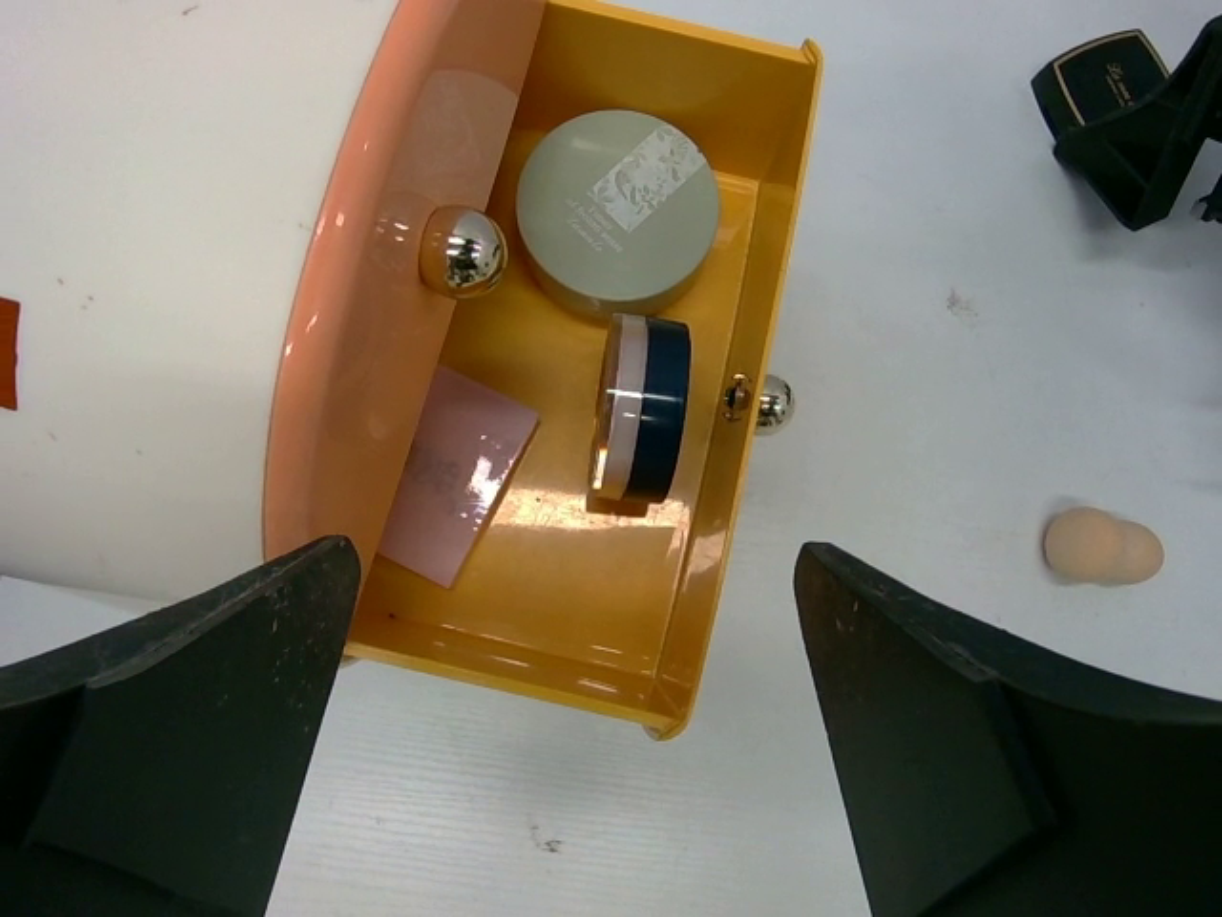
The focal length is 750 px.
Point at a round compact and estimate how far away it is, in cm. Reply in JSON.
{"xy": [617, 190], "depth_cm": 27.4}
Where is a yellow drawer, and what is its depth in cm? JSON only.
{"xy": [583, 610], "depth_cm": 28.0}
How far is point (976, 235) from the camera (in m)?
0.42
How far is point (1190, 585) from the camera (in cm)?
39.4
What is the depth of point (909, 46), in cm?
43.4
